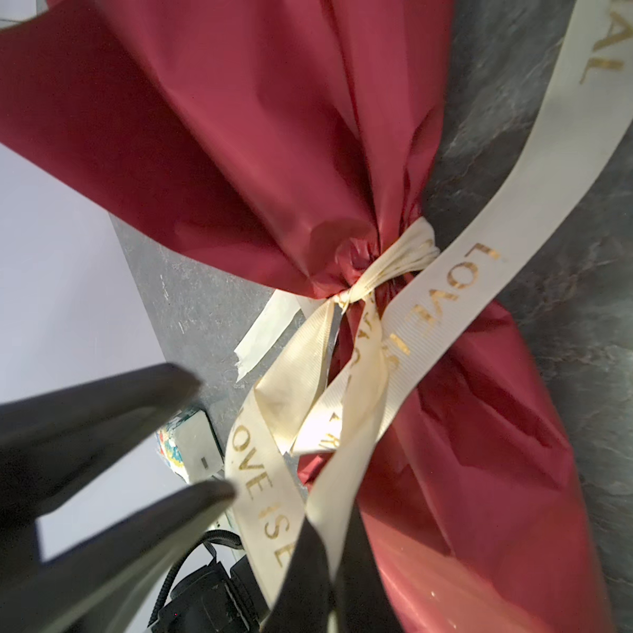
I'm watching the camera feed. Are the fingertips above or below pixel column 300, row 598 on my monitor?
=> Above
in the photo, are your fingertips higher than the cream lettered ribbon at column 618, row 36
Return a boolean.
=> False
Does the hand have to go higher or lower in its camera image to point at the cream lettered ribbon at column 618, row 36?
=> up
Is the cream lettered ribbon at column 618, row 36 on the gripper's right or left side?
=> right
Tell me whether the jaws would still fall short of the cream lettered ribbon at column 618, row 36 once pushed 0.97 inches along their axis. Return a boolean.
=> True
